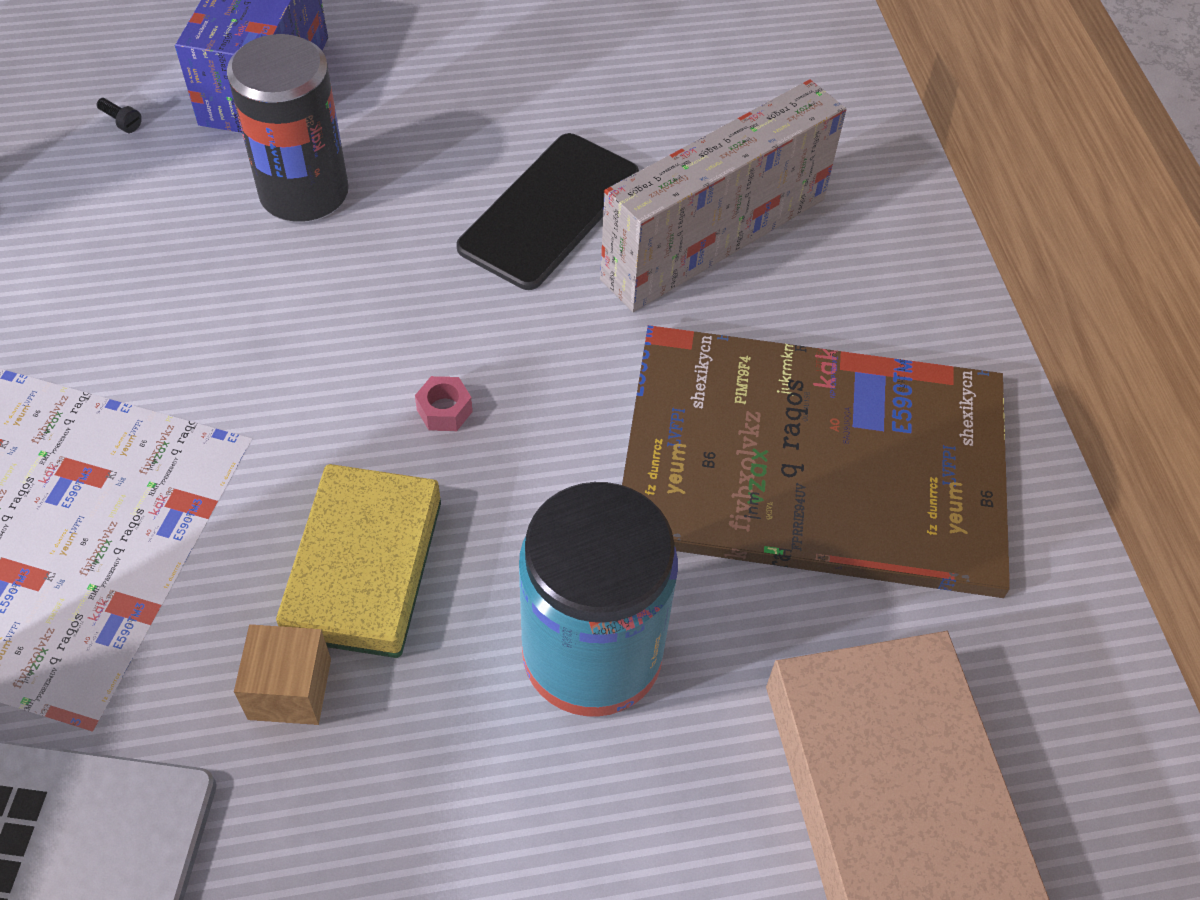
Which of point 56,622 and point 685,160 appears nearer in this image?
point 56,622

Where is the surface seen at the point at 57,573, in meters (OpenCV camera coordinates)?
(-0.329, 0.075, 0.794)

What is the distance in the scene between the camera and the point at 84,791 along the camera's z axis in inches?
27.91

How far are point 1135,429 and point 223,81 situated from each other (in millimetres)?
678

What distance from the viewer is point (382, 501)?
80.0cm

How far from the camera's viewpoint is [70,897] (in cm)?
67.8

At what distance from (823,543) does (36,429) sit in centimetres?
51.1

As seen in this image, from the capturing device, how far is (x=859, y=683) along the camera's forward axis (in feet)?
2.393

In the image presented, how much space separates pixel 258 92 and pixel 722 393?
0.363 meters

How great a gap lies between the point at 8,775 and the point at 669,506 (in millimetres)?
407

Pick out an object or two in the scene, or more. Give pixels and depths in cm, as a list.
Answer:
- book (824,460): 84.3 cm
- jar (596,597): 64.8 cm

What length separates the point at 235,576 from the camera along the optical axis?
0.797m

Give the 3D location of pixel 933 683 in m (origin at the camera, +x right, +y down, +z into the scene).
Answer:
(0.186, 0.130, 0.731)

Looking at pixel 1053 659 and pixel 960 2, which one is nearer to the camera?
pixel 1053 659

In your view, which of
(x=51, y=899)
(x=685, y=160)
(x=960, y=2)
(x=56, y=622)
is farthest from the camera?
(x=960, y=2)

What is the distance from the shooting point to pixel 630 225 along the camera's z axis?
858 mm

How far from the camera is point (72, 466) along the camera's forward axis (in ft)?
2.743

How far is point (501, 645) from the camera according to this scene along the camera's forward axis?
30.62 inches
